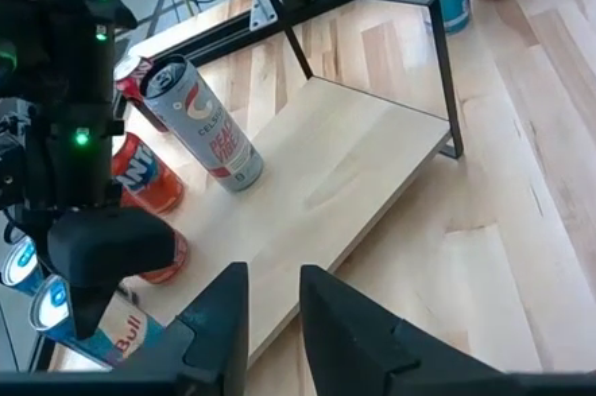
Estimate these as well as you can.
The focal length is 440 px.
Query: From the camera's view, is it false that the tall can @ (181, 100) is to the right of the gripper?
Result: Yes.
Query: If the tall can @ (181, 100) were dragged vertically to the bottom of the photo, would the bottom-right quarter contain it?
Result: No.
